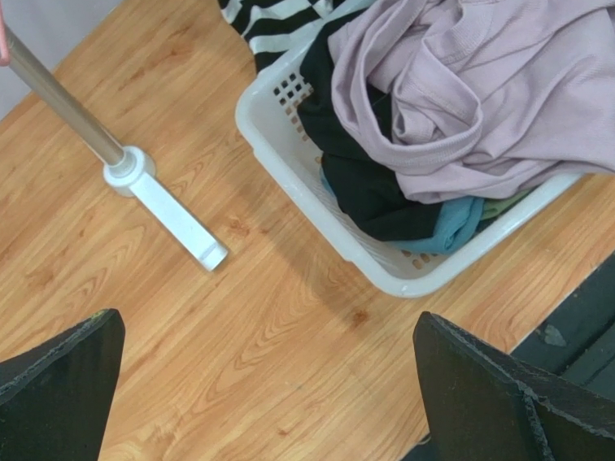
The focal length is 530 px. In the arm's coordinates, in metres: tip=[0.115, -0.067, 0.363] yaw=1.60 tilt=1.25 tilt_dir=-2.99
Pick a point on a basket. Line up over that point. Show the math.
Basket: at (271, 126)
Spot straight below the gripper: (406, 414)
Gap right in the image ≈ -0.101 m
Gap up in the image ≈ 0.266 m
Image right, in the arm's axes = (cos(yaw), sin(yaw)) = (cos(1.60), sin(1.60)) = (-0.029, 1.000)
Image up, in the arm's axes = (-sin(yaw), cos(yaw)) = (-1.000, -0.029)
Move = gap right × image right + gap up × image up = -0.101 × (-0.029, 1.000) + 0.266 × (-1.000, -0.029) = (-0.263, -0.109) m
Goal = tip + move = (0.115, -0.067) + (-0.263, -0.109) = (-0.148, -0.176) m
Distance to move = √((-0.263)² + (-0.109)²) = 0.285 m
Lined up to begin with (within 0.02 m)? 0.285 ≥ 0.02, so no
